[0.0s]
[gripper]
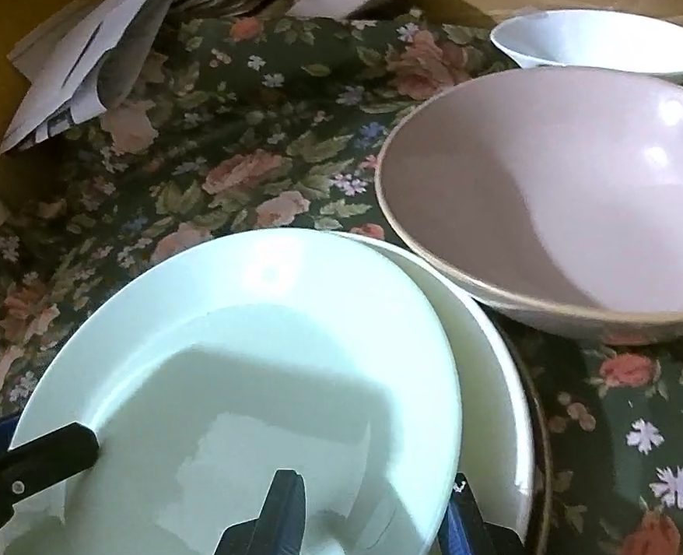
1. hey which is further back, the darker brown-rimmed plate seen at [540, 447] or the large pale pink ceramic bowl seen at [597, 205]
Of the darker brown-rimmed plate seen at [540, 447] and the large pale pink ceramic bowl seen at [597, 205], the one farther from the camera is the large pale pink ceramic bowl.
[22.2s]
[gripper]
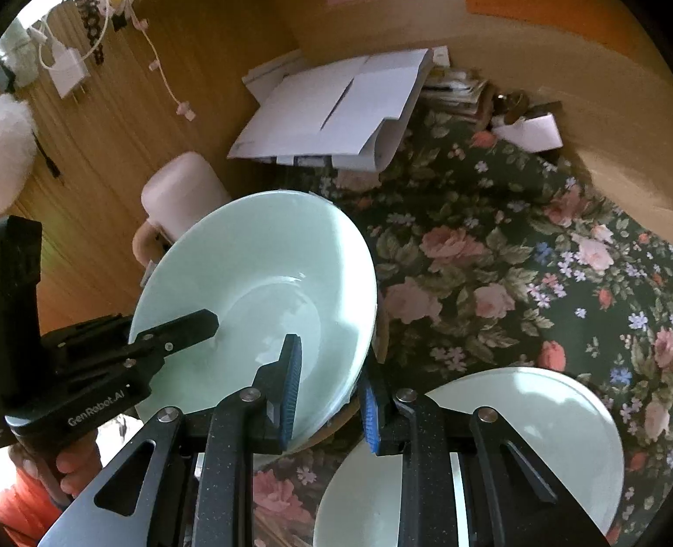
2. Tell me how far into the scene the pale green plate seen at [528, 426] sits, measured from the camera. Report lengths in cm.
The pale green plate seen at [528, 426] lies at roughly 11.8 cm from the camera.
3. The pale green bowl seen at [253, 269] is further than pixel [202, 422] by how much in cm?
Subtracting the depth of pixel [202, 422] from that of the pale green bowl seen at [253, 269] gives 10.7 cm.
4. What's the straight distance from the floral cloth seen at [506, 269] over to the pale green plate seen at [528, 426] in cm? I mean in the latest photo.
The Euclidean distance from the floral cloth seen at [506, 269] to the pale green plate seen at [528, 426] measures 13.4 cm.
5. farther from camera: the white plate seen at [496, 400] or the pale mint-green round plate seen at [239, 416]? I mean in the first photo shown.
For the white plate seen at [496, 400] versus the pale mint-green round plate seen at [239, 416], the deeper object is the pale mint-green round plate.
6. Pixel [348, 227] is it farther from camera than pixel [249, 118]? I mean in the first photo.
no
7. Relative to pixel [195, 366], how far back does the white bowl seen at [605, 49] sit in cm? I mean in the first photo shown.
The front-to-back separation from pixel [195, 366] back to the white bowl seen at [605, 49] is 9.5 cm.
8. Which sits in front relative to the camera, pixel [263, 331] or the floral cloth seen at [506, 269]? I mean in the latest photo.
Of pixel [263, 331] and the floral cloth seen at [506, 269], the one in front from the camera's view is pixel [263, 331].
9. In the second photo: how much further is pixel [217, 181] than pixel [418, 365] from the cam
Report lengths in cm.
From the viewpoint, pixel [217, 181] is farther than pixel [418, 365] by approximately 6.6 cm.
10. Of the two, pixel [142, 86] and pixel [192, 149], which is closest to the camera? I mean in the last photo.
In the comparison between pixel [142, 86] and pixel [192, 149], the closer to the camera is pixel [142, 86].
